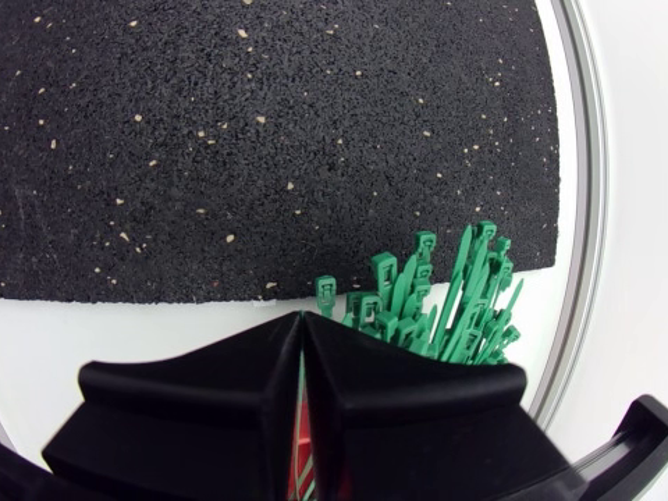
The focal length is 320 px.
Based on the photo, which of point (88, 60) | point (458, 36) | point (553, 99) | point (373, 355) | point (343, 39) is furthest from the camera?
point (553, 99)

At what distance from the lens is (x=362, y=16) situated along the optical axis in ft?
0.577

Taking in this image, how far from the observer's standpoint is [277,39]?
0.162 metres

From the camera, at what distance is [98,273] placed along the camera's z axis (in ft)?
0.497

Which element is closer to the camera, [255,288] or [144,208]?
[144,208]

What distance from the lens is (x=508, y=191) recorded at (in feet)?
0.816

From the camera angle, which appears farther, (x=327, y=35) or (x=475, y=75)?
(x=475, y=75)

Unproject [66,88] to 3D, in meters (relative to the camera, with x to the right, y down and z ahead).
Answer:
(-0.160, -0.097, 0.120)

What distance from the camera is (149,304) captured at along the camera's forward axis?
0.168 meters

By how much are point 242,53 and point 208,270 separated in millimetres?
133

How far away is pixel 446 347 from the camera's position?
0.456 ft

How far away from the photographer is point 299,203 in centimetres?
18.7

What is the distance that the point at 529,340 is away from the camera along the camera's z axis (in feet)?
1.085

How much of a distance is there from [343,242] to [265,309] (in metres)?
0.067

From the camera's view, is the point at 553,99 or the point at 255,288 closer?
the point at 255,288

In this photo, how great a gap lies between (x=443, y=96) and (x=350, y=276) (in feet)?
0.493

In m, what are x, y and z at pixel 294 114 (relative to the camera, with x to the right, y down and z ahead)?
(-0.023, -0.081, 0.176)

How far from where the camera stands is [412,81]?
0.649 ft

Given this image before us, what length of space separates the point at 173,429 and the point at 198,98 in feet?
0.567

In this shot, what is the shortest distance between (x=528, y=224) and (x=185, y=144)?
29.7 cm

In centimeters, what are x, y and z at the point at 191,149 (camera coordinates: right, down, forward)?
(-8.0, -5.7, 15.9)

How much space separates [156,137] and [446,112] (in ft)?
0.654

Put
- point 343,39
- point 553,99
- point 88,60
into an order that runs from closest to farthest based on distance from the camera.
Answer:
1. point 88,60
2. point 343,39
3. point 553,99
